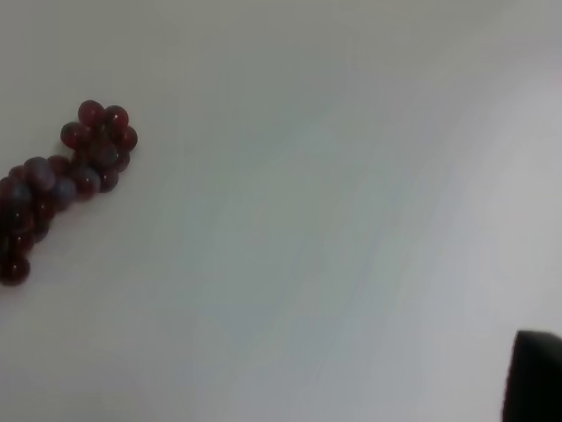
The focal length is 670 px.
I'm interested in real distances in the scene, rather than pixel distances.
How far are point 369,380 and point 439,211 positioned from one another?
143 millimetres

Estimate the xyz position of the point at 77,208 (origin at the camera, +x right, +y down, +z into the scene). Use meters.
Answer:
(-0.140, -0.001, 0.462)

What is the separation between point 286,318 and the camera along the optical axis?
418 millimetres

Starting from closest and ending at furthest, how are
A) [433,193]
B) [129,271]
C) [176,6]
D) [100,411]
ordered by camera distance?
1. [100,411]
2. [129,271]
3. [433,193]
4. [176,6]

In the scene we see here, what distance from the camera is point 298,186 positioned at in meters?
0.48

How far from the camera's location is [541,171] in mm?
505

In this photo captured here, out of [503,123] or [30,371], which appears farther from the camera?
[503,123]

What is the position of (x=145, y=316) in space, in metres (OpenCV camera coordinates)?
(-0.084, 0.065, 0.414)

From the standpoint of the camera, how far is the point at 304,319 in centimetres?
41.8

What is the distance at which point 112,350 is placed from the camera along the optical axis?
1.309ft

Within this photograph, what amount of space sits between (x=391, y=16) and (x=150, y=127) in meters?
0.24

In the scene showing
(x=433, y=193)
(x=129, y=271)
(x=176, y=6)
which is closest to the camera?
(x=129, y=271)

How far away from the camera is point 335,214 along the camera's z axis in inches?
18.52

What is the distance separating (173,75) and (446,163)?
0.744 ft

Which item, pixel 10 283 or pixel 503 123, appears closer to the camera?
pixel 10 283

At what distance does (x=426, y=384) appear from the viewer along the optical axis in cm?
39.6

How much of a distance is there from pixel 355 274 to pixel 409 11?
287mm

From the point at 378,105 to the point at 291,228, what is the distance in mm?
142

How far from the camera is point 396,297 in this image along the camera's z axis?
0.43 m

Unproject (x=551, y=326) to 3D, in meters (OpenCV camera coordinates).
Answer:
(0.170, 0.073, 0.425)

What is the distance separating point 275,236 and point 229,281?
0.05m

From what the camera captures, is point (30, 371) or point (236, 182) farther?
point (236, 182)

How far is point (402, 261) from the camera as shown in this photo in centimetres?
44.9
